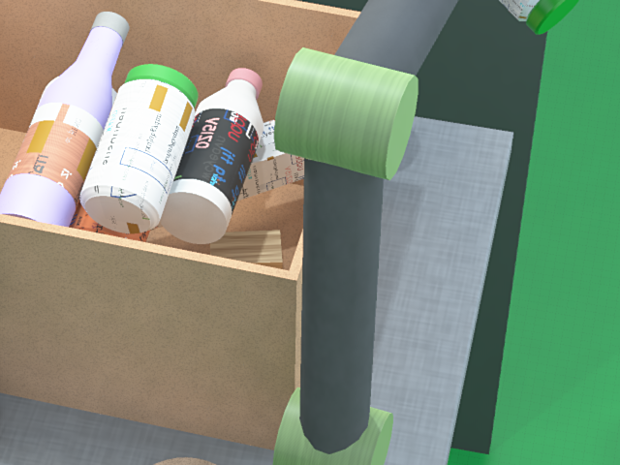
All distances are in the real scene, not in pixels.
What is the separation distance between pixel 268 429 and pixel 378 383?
4.66 inches

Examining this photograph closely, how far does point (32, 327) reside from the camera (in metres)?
1.673

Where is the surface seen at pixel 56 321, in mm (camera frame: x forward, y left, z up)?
(1658, 201, -70)

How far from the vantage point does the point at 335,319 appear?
4.685 ft

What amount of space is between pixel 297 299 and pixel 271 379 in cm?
9.9

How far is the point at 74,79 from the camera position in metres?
1.710

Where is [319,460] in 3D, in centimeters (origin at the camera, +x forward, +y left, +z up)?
(155.0, -0.7, -16.9)

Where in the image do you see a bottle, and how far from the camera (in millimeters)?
(215, 161), 1695 millimeters

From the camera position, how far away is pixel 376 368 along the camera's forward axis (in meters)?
1.774

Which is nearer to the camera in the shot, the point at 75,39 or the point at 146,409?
the point at 146,409

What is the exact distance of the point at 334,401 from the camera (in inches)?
58.99

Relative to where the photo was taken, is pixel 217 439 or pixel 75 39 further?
pixel 75 39

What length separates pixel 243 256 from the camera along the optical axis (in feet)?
5.957

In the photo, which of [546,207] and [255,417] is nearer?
[255,417]

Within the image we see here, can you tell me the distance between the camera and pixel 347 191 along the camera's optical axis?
1.331 m

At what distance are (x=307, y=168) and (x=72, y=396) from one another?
0.471 m

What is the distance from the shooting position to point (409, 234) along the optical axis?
1877 millimetres

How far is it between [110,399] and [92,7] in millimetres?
345
